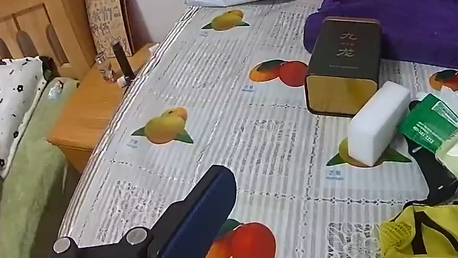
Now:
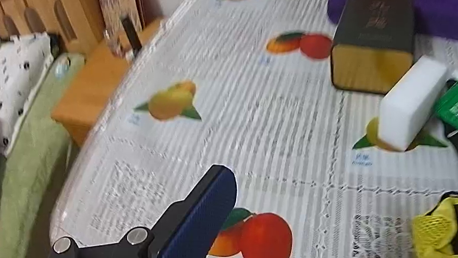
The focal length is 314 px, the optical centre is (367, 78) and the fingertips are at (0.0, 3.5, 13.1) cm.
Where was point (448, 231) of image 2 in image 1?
[408, 234]
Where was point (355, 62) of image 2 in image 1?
[328, 88]
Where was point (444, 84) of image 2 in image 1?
[408, 105]
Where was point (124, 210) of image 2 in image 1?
[127, 224]
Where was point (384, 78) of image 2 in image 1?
[355, 102]
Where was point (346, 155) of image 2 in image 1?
[321, 171]
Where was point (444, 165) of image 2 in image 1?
[408, 177]
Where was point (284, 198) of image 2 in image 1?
[268, 210]
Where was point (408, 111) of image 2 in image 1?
[372, 132]
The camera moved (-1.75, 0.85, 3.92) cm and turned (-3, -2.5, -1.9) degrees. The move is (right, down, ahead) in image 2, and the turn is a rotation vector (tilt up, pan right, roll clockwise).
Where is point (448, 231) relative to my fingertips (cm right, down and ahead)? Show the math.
In image 1: (408, 234)
Lens distortion: too large to triangulate
Estimated depth ≈ 19.9 cm
Right of the camera ≈ 5.7 cm
Down from the camera ≈ 10.8 cm
Offset = (right, down, depth) - fingertips = (5.7, 10.8, 19.9) - (0.0, 3.5, 13.1) = (5.7, 7.3, 6.8) cm
Between the fingers? no
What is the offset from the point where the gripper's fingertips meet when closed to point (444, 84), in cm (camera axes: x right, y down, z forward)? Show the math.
In image 1: (408, 105)
Lens distortion: too large to triangulate
Estimated depth ≈ 30.6 cm
Right of the camera ≈ 7.7 cm
Down from the camera ≈ 0.6 cm
Offset = (right, down, depth) - fingertips = (7.7, 0.6, 30.6) - (0.0, 3.5, 13.1) = (7.7, -2.9, 17.5) cm
Between the fingers? no
